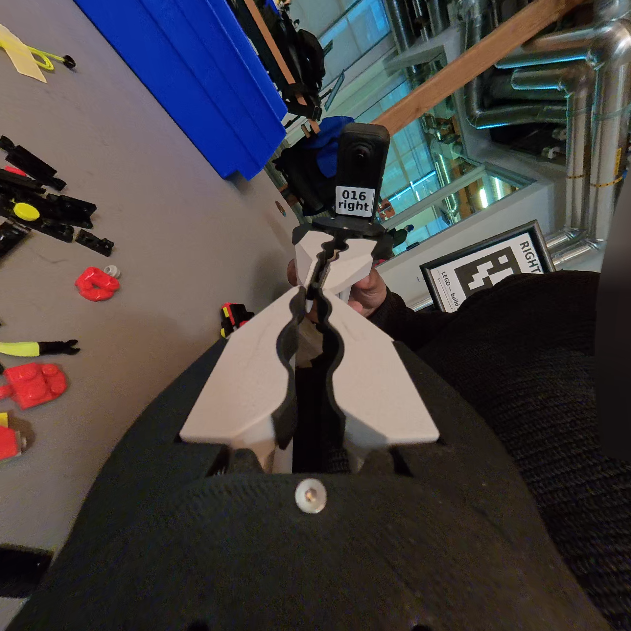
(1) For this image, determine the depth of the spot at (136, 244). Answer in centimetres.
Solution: 17.9 centimetres
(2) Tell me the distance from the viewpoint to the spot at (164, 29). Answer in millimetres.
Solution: 249 millimetres
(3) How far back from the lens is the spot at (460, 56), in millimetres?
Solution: 2133 millimetres
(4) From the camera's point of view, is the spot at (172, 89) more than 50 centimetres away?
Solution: no
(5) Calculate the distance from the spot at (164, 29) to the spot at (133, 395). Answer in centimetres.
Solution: 33.4 centimetres
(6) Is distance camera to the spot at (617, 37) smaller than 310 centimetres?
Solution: yes
